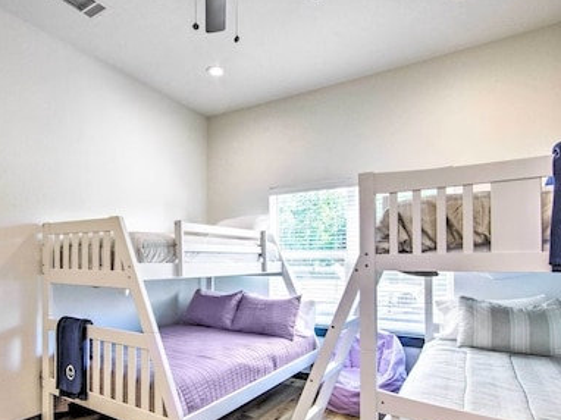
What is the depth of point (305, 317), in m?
3.31
